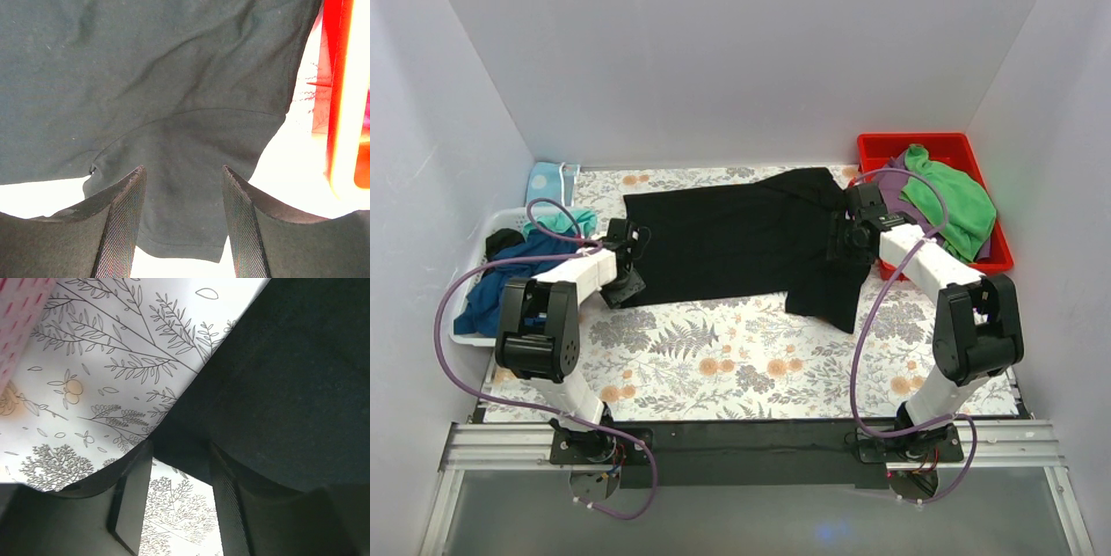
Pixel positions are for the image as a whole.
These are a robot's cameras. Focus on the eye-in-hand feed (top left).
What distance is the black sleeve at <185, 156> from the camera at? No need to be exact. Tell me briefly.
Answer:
About 23 centimeters.
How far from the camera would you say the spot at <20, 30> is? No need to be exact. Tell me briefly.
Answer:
Maybe 21 centimeters.
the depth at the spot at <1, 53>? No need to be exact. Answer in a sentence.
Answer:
That's 22 centimeters.
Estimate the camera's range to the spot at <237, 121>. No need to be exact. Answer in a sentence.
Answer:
It's 21 centimeters away.
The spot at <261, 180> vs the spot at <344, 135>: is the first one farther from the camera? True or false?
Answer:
true
